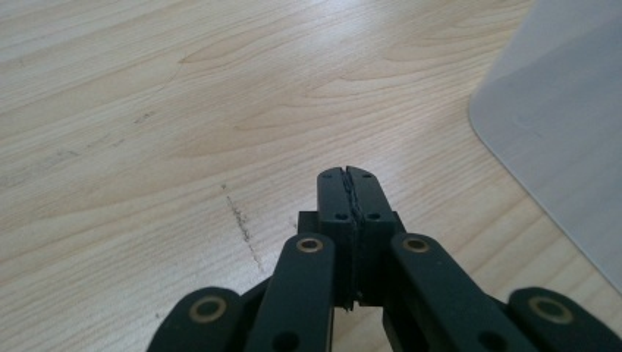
Operator: how far is point (134, 241) from point (189, 270) in real life
(Unit: centimetres) Roughly is fine. Digits only.
Robot: 3
Operator: Am I right that point (189, 270) is closer to the camera than point (474, 338), or not?
Robot: no
Operator: For point (402, 260) and point (517, 103), which is farther from the camera?
Robot: point (517, 103)
Operator: camera to point (270, 253) distance pls
(Unit: centimetres) Roughly is fine. Digits only.
Robot: 13
Operator: Camera distance of point (134, 241)? (Unit: centimetres) Roughly is fine. Digits only.
Robot: 13
Operator: What's the camera's distance to point (603, 225)? (Unit: centimetres) Roughly is fine. Digits only.
Robot: 14
